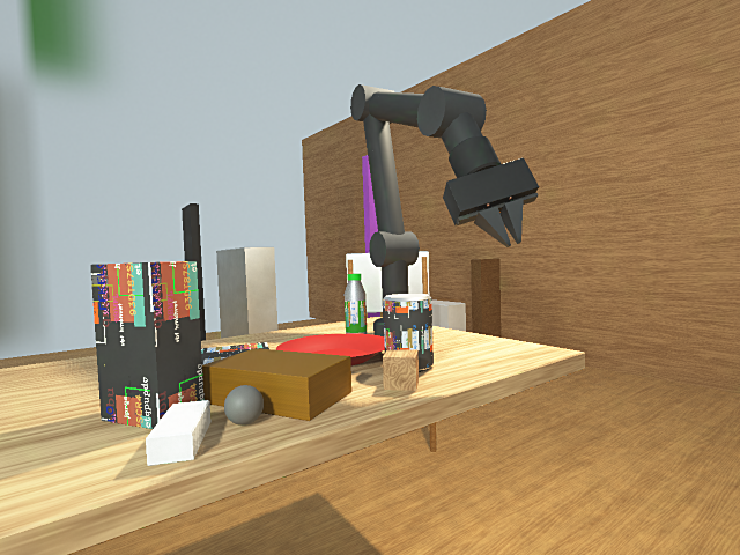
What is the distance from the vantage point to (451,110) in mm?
599

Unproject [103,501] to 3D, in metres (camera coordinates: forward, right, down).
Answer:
(0.293, -0.194, 0.162)

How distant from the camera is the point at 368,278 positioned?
6.816ft

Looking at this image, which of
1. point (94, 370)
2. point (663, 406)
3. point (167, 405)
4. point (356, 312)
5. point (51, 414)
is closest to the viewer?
point (167, 405)

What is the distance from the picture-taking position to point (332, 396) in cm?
46.6

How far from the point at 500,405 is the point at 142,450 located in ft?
6.918

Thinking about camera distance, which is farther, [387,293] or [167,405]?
[387,293]

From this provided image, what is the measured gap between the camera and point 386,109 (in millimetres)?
783

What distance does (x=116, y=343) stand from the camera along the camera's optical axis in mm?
429

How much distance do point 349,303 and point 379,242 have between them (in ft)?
0.461

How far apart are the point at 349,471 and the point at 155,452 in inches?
54.01

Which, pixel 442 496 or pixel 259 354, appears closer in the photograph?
pixel 259 354

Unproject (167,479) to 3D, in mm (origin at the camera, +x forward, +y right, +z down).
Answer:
(320, -161, 160)

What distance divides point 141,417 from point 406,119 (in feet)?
2.004

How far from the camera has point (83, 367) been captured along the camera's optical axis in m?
0.687

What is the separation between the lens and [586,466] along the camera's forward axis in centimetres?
154.3

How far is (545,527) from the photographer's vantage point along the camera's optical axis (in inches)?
47.59
